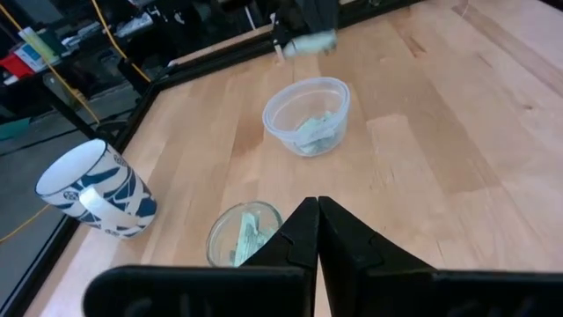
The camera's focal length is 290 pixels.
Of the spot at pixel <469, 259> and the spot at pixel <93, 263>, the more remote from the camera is the spot at pixel <93, 263>.
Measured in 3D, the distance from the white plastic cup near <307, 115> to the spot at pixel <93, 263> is 322 millimetres.
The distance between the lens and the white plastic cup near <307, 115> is 372 millimetres.
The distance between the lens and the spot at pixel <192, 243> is 313 millimetres.
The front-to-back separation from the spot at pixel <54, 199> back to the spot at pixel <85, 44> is 1545 millimetres.
